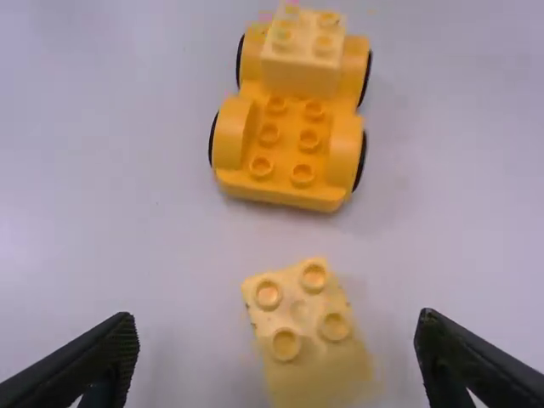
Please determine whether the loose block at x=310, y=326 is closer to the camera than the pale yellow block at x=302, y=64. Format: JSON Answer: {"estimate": true}
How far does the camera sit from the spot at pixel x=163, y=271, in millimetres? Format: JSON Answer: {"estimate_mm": 131}
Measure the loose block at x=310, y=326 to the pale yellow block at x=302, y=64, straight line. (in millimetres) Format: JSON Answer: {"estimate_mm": 96}
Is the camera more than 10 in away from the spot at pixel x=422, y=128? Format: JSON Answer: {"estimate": false}
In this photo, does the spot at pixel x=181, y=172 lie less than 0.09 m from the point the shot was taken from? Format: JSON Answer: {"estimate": false}
